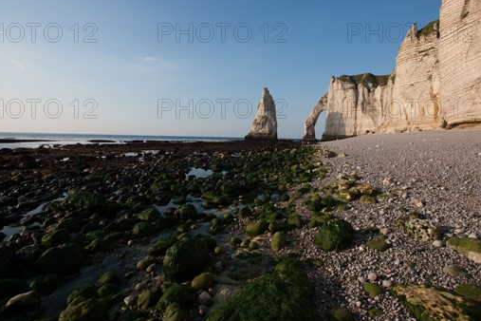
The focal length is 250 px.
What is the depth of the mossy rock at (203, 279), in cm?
418.8
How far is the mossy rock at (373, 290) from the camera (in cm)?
358.6
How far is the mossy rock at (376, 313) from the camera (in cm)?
320.3
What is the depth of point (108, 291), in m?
4.242
